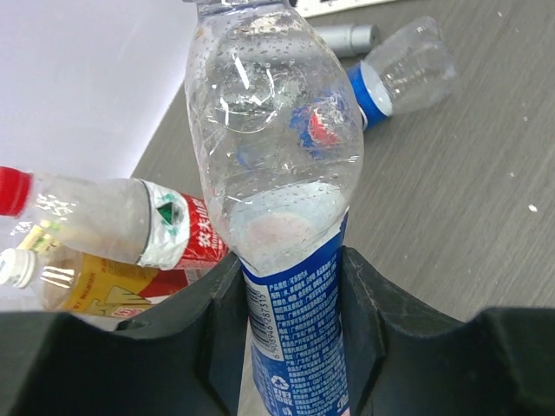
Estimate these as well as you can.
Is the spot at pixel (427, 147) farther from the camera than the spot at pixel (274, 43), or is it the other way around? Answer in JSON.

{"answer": "spot at pixel (427, 147)"}

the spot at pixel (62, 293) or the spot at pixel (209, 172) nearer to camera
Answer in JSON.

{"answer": "spot at pixel (209, 172)"}

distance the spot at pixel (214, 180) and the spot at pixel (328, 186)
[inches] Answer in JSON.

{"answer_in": 1.3}

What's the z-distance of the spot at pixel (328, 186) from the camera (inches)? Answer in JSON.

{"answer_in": 4.2}

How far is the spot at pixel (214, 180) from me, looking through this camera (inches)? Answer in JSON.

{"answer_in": 4.2}

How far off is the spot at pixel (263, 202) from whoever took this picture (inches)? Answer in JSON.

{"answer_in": 4.1}

